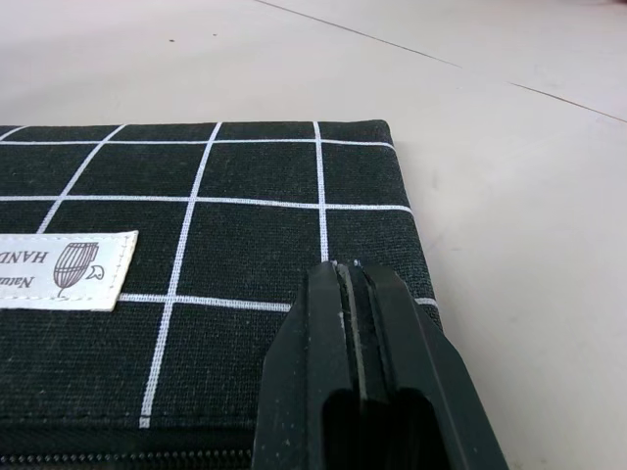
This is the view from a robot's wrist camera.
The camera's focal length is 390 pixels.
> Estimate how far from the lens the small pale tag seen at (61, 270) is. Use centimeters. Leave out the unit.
10.0
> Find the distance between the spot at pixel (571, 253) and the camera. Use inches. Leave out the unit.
5.1
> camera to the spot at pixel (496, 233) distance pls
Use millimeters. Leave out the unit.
135
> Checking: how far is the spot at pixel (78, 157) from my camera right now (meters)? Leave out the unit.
0.136
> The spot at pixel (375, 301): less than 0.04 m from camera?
no
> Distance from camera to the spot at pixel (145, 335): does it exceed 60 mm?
yes
